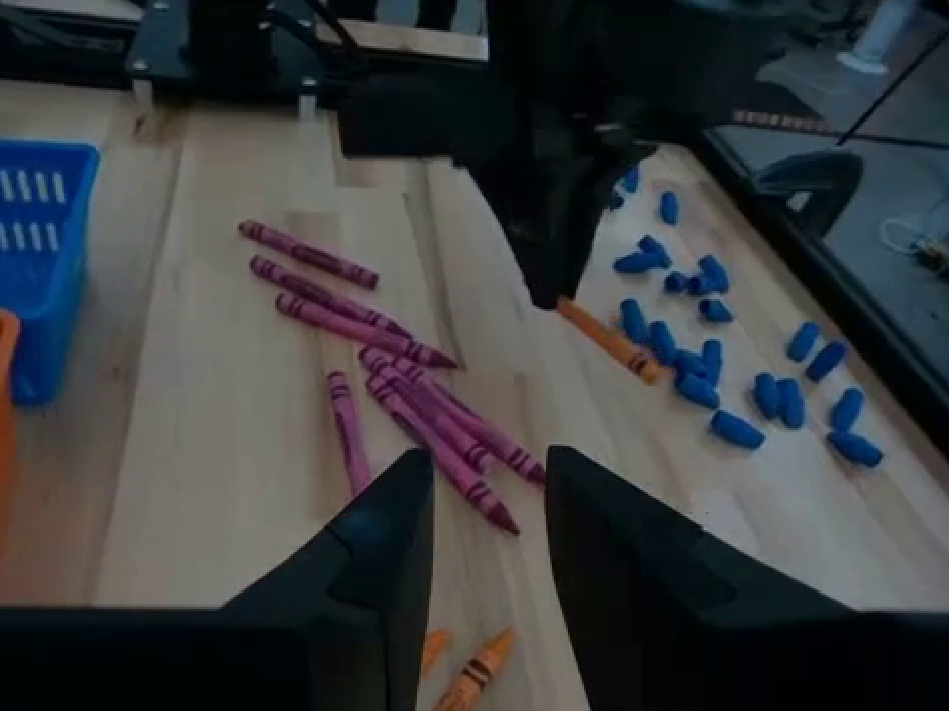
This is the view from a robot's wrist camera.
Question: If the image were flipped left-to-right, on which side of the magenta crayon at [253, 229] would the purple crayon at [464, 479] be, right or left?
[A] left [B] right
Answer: A

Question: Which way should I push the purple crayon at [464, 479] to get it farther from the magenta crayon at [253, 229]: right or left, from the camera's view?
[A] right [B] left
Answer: A

